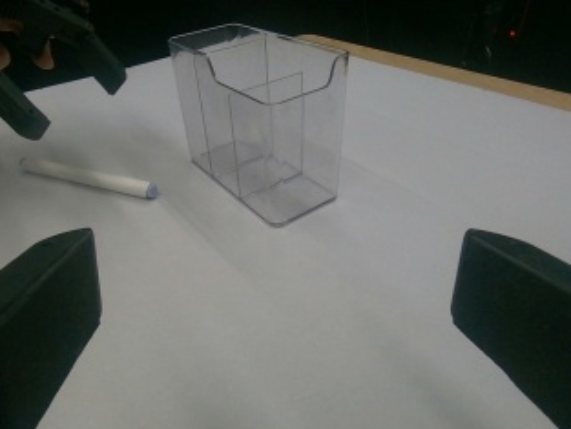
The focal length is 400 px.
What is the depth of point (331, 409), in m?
0.168
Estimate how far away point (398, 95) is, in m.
0.421
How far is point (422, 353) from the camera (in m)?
0.184
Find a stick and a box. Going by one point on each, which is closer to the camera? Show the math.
Stick: pixel (88, 179), depth ≈ 32.3 cm
Box: pixel (261, 117), depth ≈ 22.0 cm
Comparison: 22.0 < 32.3
Closer: box
